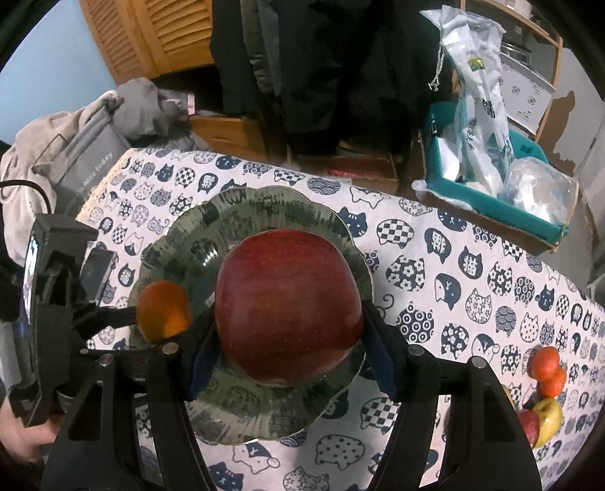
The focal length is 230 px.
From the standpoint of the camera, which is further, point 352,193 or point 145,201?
point 145,201

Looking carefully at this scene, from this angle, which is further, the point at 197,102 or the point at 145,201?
the point at 197,102

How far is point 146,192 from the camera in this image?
13.13 inches

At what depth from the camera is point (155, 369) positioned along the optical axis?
0.06 meters

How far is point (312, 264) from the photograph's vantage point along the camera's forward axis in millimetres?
90

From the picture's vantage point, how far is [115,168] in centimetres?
38.1

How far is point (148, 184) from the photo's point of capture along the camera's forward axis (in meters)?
0.35

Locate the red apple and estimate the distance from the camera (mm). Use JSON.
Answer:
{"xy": [287, 308], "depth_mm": 81}

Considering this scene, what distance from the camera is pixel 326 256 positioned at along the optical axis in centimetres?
9.6

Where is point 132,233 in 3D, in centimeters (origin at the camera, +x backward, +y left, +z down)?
(-31.2, 25.7, -1.7)

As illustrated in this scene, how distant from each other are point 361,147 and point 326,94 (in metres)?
0.33

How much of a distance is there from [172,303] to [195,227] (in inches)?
5.47

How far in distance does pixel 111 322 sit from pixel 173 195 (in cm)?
22.3

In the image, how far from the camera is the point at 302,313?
0.08 metres

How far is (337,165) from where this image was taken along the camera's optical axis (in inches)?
26.13

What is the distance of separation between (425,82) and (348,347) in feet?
1.49

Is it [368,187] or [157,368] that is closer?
[157,368]

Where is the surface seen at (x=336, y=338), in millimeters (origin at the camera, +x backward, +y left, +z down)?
(-86, -17, 37)
